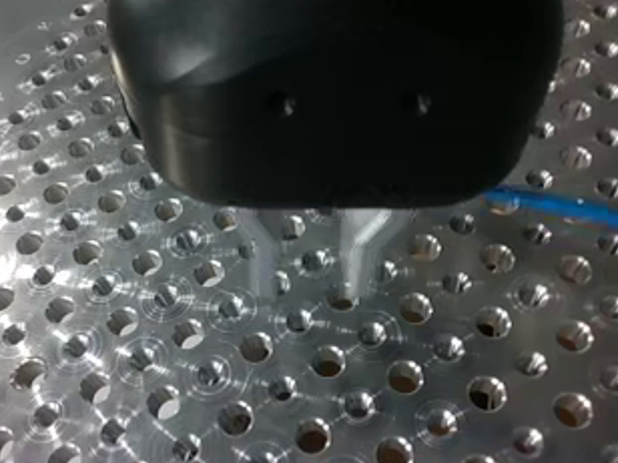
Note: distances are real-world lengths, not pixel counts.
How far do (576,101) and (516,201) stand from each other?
0.05m

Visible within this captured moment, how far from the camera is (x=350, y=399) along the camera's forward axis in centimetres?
15.8

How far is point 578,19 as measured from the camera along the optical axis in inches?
9.00

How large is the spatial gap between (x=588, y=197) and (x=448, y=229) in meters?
0.04

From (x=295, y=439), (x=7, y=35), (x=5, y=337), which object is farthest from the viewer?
(x=7, y=35)

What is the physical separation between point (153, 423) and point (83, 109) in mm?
123

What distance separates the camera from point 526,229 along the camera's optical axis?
18.1 centimetres

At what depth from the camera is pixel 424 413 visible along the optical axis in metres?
0.15

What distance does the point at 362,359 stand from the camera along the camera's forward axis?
16.2cm

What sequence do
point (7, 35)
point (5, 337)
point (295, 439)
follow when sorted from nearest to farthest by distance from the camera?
point (295, 439) < point (5, 337) < point (7, 35)

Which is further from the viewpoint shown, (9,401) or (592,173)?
(592,173)

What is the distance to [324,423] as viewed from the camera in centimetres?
15.4

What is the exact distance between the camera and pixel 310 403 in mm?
157

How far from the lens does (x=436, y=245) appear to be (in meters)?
0.18

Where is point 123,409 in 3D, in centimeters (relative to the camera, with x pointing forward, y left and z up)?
(15.9, 4.9, -4.8)

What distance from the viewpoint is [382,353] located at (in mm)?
163

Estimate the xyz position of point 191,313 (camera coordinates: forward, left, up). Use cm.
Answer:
(17.3, 3.4, -2.4)

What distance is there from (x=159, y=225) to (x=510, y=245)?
0.346ft

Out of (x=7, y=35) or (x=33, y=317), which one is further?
(x=7, y=35)

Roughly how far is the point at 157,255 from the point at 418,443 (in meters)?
0.09

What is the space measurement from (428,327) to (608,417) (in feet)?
0.15

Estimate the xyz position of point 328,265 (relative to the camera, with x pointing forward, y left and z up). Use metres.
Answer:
(0.179, -0.006, -0.010)
